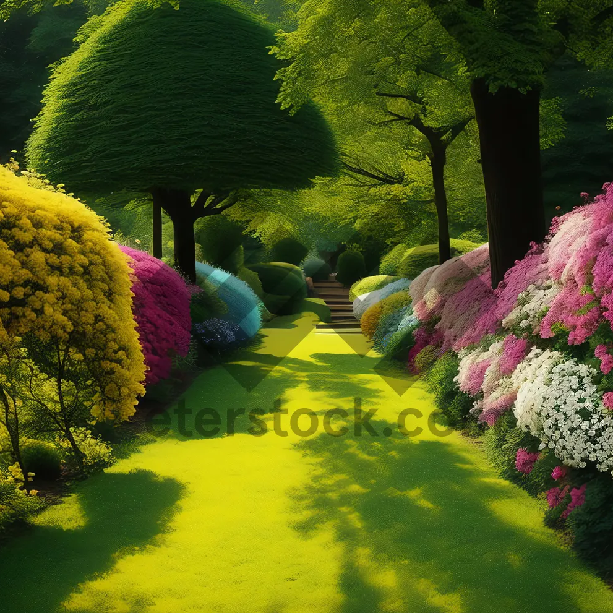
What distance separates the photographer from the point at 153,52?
38.6 feet

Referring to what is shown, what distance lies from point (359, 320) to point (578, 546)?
1341 centimetres

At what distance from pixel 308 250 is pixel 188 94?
15.4 metres

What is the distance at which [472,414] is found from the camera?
7533 millimetres

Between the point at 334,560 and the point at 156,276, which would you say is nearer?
the point at 334,560

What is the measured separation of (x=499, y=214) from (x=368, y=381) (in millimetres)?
3393

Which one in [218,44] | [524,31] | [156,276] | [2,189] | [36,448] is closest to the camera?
[2,189]

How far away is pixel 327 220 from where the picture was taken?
21.5 meters

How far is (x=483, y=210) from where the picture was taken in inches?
837

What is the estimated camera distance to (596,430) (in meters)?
4.45

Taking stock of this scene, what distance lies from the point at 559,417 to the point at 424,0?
5.10 metres

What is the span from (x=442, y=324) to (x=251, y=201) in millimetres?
6933

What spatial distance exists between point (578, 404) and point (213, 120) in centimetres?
834

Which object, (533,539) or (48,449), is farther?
(48,449)

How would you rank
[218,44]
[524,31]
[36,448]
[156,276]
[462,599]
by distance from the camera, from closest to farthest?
1. [462,599]
2. [36,448]
3. [524,31]
4. [156,276]
5. [218,44]

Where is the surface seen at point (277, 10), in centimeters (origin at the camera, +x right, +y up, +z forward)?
(-138, 1407, 3203)

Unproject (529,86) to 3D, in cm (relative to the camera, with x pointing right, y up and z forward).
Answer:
(249, 245, 747)

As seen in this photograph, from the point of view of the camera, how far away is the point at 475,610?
376cm

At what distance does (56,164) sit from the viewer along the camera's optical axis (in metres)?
11.7

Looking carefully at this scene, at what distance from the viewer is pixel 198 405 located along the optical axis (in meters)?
8.84

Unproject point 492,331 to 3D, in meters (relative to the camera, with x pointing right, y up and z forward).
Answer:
(2.09, -0.28, 7.57)

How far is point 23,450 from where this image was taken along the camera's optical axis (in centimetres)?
581

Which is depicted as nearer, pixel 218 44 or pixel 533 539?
pixel 533 539
